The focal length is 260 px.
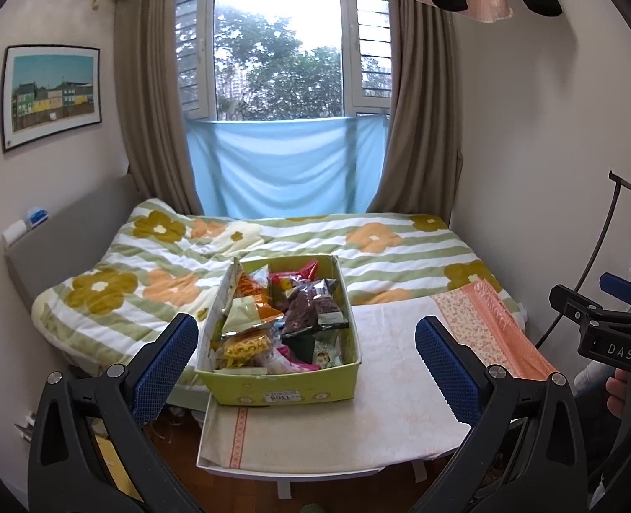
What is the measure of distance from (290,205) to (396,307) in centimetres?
127.9

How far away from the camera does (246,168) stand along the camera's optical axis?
1.60 metres

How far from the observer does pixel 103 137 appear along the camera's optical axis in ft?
3.38

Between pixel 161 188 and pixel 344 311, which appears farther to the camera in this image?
pixel 161 188

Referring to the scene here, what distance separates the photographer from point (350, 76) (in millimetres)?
1346

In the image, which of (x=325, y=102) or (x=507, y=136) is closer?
(x=507, y=136)

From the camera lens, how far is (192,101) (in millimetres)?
1340

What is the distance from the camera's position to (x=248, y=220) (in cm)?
141.0

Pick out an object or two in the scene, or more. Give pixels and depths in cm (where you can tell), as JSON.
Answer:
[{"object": "headboard", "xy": [69, 238]}, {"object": "flowered striped quilt", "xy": [350, 247], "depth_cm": 123.7}, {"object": "yellow-green cardboard box", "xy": [291, 389], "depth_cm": 35.4}, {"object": "small cloth-covered table", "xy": [392, 410], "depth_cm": 38.5}]

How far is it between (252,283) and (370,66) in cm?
160.0

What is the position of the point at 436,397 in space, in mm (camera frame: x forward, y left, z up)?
(392, -227, -265)

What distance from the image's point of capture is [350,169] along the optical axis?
165.8cm

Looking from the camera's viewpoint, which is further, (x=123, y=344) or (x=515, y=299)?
(x=515, y=299)

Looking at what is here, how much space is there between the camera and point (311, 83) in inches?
54.17

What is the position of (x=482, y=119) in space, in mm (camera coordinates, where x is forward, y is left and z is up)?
(1049, -927, 732)

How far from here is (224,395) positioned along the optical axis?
0.36 metres

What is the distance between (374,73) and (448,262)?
1.27 meters

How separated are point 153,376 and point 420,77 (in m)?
1.66
